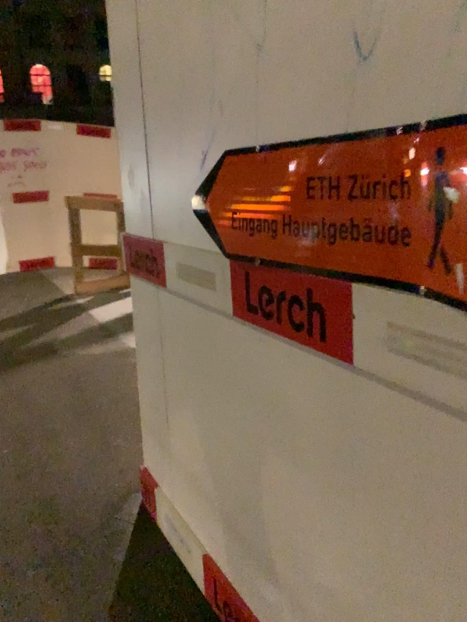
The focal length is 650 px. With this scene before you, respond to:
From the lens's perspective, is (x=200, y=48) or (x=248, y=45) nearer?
(x=248, y=45)

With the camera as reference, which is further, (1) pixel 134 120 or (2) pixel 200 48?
(1) pixel 134 120

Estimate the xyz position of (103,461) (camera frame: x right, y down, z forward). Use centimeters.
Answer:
(-61, 71, 309)

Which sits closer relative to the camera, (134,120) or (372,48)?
(372,48)

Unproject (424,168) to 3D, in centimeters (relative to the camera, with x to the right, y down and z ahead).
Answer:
(27, -20, 91)

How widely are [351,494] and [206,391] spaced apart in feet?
2.35

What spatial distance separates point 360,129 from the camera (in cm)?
106

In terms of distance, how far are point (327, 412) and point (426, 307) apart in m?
0.41

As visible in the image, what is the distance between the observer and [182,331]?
2007 millimetres

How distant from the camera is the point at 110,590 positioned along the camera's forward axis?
2138mm

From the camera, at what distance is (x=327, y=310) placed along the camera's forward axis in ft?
3.83

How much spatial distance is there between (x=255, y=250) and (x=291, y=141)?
0.25 metres

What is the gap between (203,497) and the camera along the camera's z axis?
199 cm

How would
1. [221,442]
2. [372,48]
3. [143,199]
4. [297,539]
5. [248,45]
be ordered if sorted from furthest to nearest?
[143,199], [221,442], [297,539], [248,45], [372,48]

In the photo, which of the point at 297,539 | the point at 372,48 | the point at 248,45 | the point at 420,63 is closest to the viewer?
the point at 420,63

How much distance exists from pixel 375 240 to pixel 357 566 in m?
0.64

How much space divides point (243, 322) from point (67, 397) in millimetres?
2689

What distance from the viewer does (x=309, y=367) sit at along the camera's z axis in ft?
4.30

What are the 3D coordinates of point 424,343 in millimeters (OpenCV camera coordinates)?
(277, 47, 941)

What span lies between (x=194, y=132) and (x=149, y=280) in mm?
649

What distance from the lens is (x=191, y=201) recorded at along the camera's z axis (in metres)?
1.66

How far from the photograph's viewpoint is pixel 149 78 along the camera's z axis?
1.95m

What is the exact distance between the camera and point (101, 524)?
2.53m
